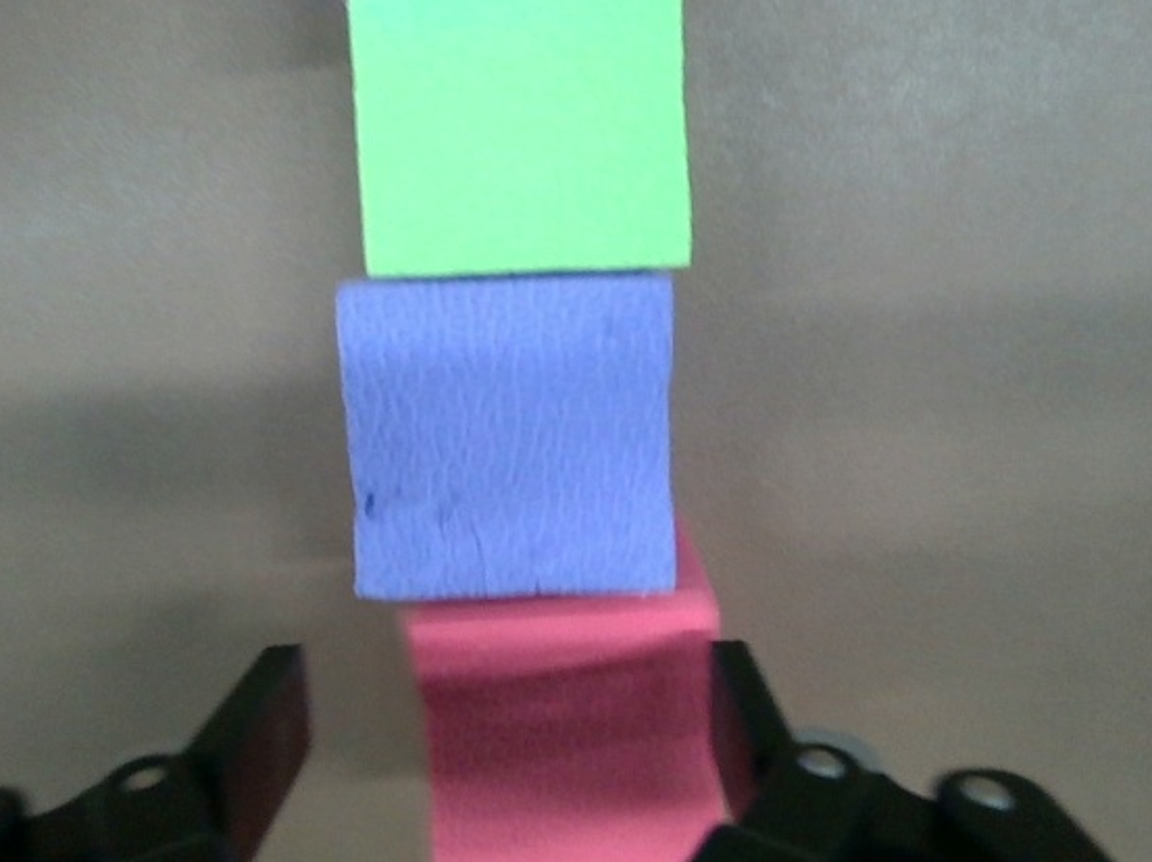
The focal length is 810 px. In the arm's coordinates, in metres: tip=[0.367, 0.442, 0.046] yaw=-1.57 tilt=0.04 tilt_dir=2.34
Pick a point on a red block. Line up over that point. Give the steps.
Red block: pixel (561, 721)
Going straight down, the gripper lands at: (510, 663)
Error right in the image: about 0.011 m
Error up in the image: about -0.005 m
Image right, in the arm's axes = (cos(yaw), sin(yaw)) = (cos(-1.57), sin(-1.57)) = (0.001, -1.000)
Image up, in the arm's axes = (-sin(yaw), cos(yaw)) = (1.000, 0.001)
Move = error right * image right + error up * image up = 0.011 * (0.001, -1.000) + (-0.005) * (1.000, 0.001) = (-0.005, -0.011) m
Target = tip + move = (0.367, 0.442) + (-0.005, -0.011) = (0.362, 0.431) m
Length of the move = sqrt((-0.005)^2 + (-0.011)^2) = 0.012 m
Already lined up (within 0.02 m)? 0.012 < 0.02, so yes
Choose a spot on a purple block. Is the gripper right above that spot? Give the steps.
Purple block: pixel (509, 434)
Going straight down, the gripper lands at: (510, 663)
Error right in the image: about 0.002 m
Error up in the image: about 0.052 m
Image right, in the arm's axes = (cos(yaw), sin(yaw)) = (cos(-1.57), sin(-1.57)) = (0.001, -1.000)
Image up, in the arm's axes = (-sin(yaw), cos(yaw)) = (1.000, 0.001)
Move = error right * image right + error up * image up = 0.002 * (0.001, -1.000) + 0.052 * (1.000, 0.001) = (0.052, -0.002) m
Target = tip + move = (0.367, 0.442) + (0.052, -0.002) = (0.419, 0.440) m
Length of the move = sqrt(0.052^2 + (-0.002)^2) = 0.052 m
Lined up (within 0.02 m)? 0.052 >= 0.02, so no
